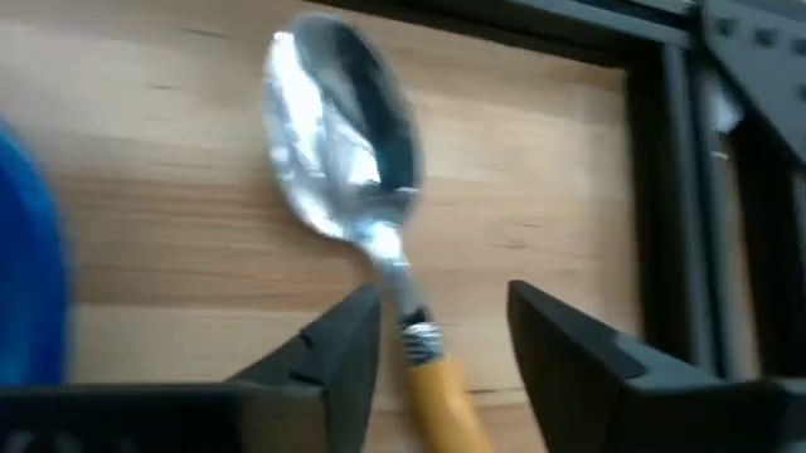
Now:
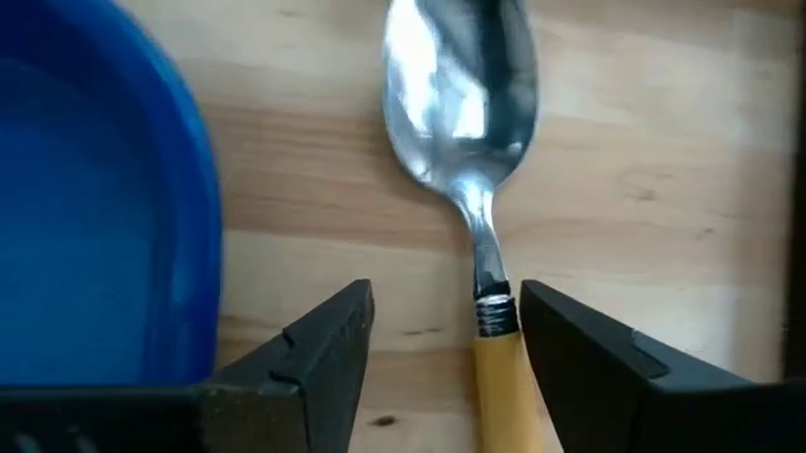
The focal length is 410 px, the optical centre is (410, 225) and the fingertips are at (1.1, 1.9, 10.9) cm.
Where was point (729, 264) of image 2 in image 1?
[595, 300]
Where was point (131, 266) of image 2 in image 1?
out of view
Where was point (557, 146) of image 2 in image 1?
[437, 204]
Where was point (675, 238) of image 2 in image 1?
[546, 280]
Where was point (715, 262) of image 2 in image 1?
[584, 299]
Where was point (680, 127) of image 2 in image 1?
[538, 183]
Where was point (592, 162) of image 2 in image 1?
[469, 217]
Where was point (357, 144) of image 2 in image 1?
[244, 209]
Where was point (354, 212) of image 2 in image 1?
[244, 277]
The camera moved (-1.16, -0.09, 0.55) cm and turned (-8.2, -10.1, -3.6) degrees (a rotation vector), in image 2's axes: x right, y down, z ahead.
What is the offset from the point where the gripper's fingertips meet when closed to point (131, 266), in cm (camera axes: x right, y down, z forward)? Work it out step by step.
In image 1: out of view, so can't triangulate
Depth by eye ≈ 10.0 cm
Right of the camera = (x - centre x) × depth / focal length = (131 - 410) × 10.0 / 410 = -6.8 cm
Down from the camera = (y - centre y) × depth / focal length = (266 - 225) × 10.0 / 410 = 1.0 cm
From the fingertips = (right, down, depth) - fingertips = (-6.8, 1.0, 10.0) - (1.1, 1.9, 10.9) = (-7.9, -0.9, -0.9) cm
Between the fingers? no
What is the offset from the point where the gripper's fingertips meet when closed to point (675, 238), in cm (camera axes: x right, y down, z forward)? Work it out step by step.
In image 1: (546, 280)
Lens distortion: small
Corrected for the turn = (546, 280) rotated by (8.2, 10.1, 3.6) degrees = (628, 234)
Parallax in x = 628 - 675 = -47 px
Pixels from centre = 628 - 410 = 218 px
Depth = (focal length × move right - pixels from centre × move ahead) / parallax = (410 × (-1.16) - 218 × 0.55) / (-47) = (-475.6 - 119.9) / (-47) = -595.5 / (-47) = 12.7 cm
Right of the camera = (x - centre x) × depth / focal length = (675 - 410) × 12.7 / 410 = 8.2 cm
Down from the camera = (y - centre y) × depth / focal length = (238 - 225) × 12.7 / 410 = 0.4 cm
From the fingertips = (right, down, depth) - fingertips = (8.2, 0.4, 12.7) - (1.1, 1.9, 10.9) = (7.1, -1.5, 1.8) cm
Between the fingers? no
